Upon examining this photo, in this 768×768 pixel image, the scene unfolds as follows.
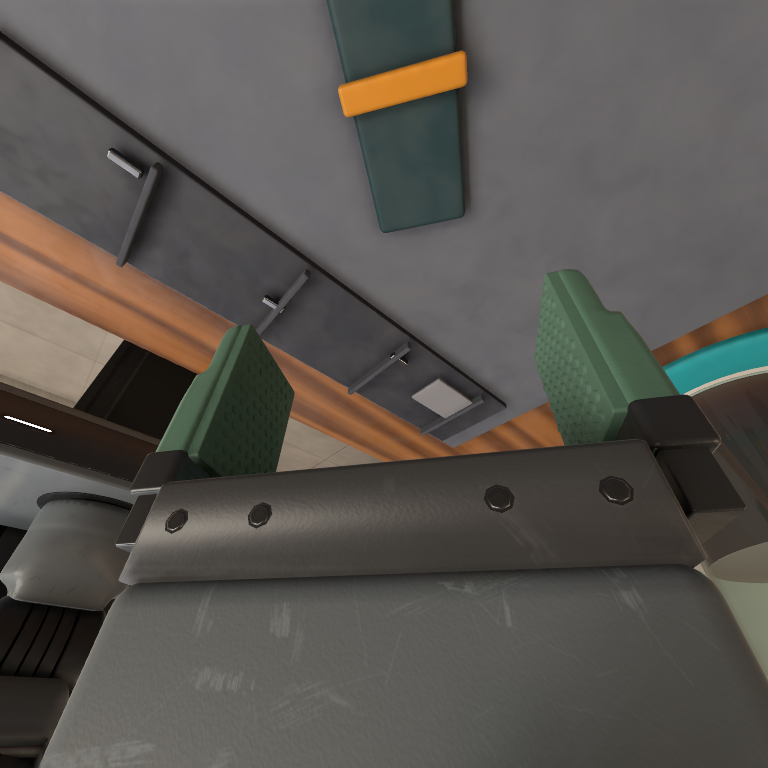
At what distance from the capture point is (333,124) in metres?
0.271

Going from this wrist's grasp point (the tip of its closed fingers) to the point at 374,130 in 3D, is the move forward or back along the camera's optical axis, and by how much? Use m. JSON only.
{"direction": "forward", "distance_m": 0.134}

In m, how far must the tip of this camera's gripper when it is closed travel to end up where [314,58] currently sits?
0.238

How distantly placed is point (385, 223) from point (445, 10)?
5.28 inches

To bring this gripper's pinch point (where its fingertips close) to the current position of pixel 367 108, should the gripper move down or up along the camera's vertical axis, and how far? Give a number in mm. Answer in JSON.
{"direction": "up", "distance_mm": 174}

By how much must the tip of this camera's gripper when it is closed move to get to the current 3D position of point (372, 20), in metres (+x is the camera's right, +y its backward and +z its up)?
(-0.012, -0.092, 0.207)

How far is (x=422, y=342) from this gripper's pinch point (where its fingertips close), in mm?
303

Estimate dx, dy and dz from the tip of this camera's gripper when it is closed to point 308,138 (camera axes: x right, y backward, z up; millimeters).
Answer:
(-63, -148, 173)

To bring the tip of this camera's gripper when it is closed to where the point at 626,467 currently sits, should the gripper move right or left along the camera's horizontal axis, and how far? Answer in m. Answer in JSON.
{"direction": "right", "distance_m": 0.034}

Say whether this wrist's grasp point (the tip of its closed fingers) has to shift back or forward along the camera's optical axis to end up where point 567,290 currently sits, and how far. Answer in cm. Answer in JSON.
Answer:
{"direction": "back", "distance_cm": 3.0}

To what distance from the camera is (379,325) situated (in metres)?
0.402

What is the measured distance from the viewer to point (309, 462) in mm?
2176

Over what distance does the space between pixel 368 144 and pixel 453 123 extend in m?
0.063

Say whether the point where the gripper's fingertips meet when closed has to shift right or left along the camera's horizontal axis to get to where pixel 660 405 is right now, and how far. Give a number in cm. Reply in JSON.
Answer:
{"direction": "right", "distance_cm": 4.8}

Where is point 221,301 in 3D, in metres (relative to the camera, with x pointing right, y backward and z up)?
(-0.171, -0.384, 0.087)

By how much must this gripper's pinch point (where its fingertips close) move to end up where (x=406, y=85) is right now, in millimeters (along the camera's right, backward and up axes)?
(10, -109, 182)

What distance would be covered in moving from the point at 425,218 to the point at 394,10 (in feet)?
0.419

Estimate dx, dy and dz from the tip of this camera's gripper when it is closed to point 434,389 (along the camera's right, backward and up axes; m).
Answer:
(0.060, -0.338, -0.022)

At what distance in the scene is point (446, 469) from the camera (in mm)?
66

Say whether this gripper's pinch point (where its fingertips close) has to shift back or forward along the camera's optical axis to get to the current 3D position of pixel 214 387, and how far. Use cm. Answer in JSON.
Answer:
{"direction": "back", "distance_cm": 2.4}
